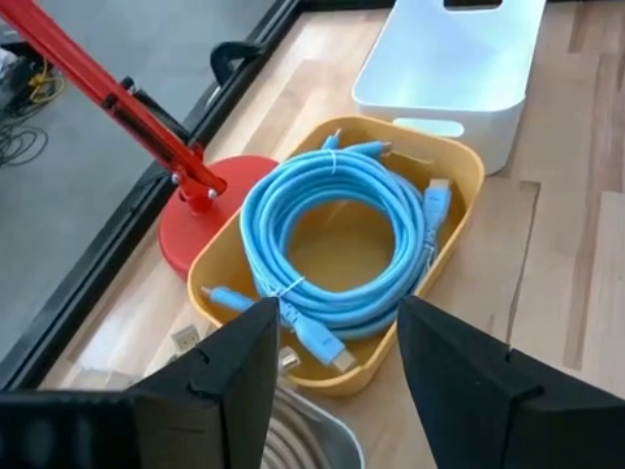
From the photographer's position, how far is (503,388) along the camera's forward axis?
0.198 feet

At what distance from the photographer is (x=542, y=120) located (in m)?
0.41

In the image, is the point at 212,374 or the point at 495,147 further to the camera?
the point at 495,147

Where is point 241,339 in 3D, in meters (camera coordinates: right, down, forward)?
(-0.014, 0.020, 0.079)

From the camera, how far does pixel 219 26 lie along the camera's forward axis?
7.910 feet

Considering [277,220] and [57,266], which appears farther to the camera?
[57,266]

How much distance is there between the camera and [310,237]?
1.259 ft

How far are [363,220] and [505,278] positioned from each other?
125mm

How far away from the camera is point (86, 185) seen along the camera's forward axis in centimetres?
193.5

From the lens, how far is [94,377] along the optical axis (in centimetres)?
36.4

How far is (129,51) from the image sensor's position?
2.52m

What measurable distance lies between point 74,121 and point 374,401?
2.52 meters

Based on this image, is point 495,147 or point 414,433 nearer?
point 414,433

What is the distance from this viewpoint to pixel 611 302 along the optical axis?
29.7 centimetres

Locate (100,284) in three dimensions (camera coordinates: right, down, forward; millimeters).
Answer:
(-214, 51, 415)

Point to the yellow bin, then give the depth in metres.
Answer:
(448, 207), 0.326 metres

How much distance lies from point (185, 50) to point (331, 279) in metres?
2.38

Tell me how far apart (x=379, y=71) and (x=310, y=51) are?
0.20 metres
